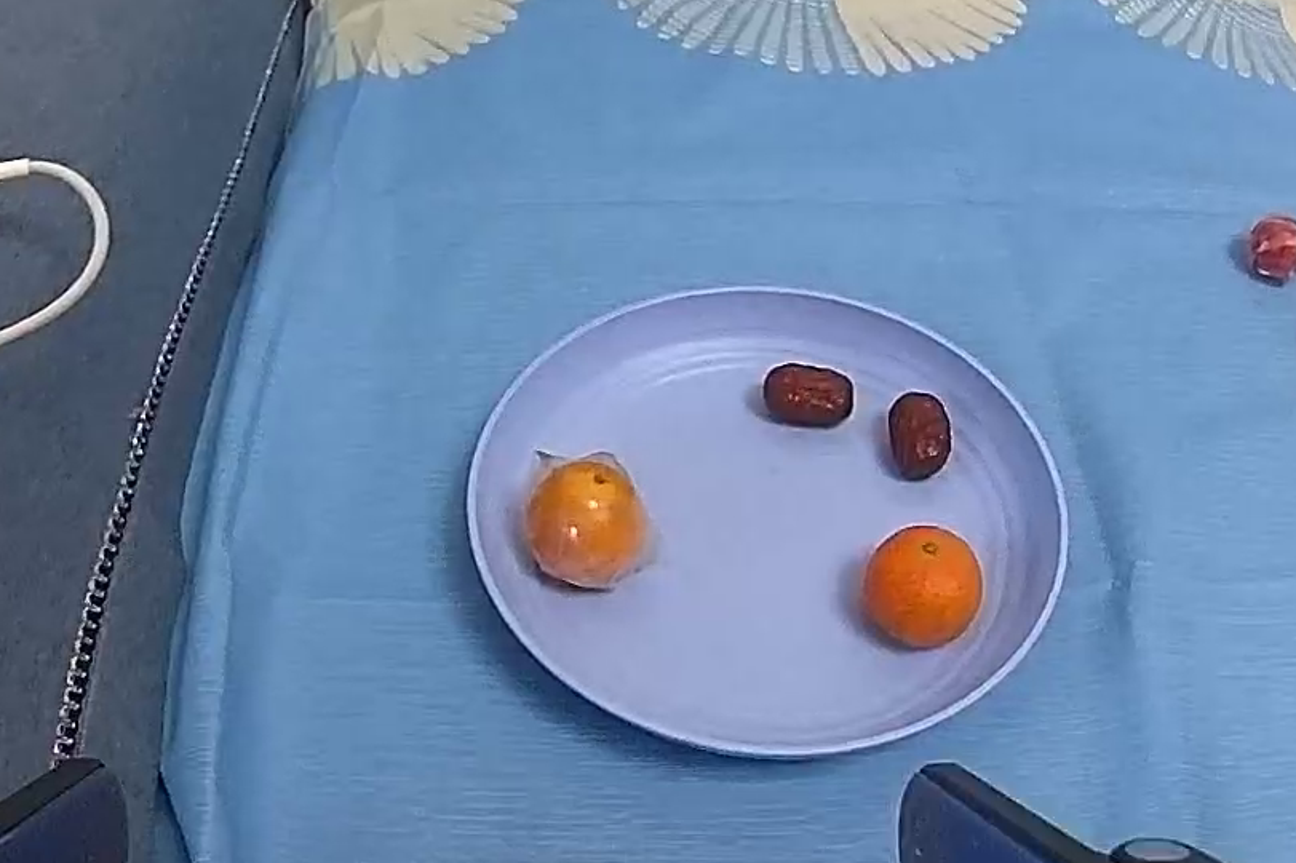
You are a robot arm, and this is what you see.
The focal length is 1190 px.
If the wrinkled dark-red date seen at (x=799, y=393) is nudged a bit to the right in the camera view, does the horizontal gap between it and the red fruit seen at (x=1279, y=242) shrink?
Yes.
Which way, left or right, would the wrinkled dark-red date seen at (x=799, y=393) travel in the picture if someone kicked it straight at the red fruit seen at (x=1279, y=242)?
Right.
